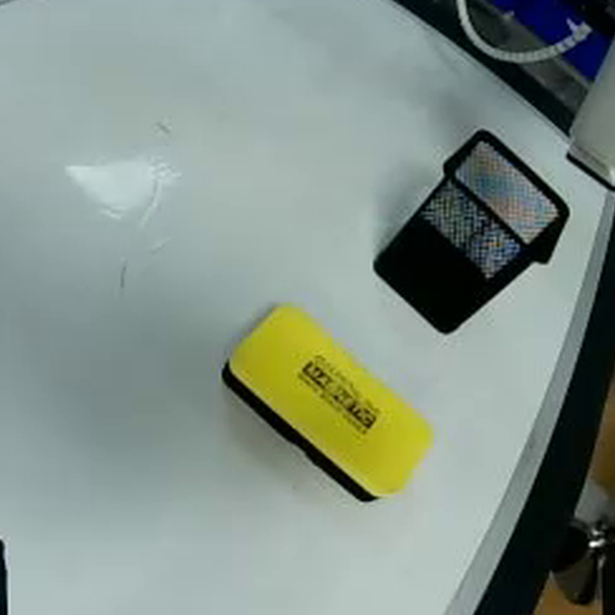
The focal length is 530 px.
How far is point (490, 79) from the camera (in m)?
0.58
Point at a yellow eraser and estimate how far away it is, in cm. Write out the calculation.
Pixel: (301, 381)
Edges: (250, 335), (409, 476)
Span in pixels = √((409 − 250)² + (476 − 335)²) = 213 px
True span ≈ 10.9 cm
Distance from the camera = focal length × true span ÷ span in pixels = 530 × 10.9 ÷ 213 = 27.1 cm
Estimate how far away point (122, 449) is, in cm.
24.1
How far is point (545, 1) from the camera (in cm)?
139.1
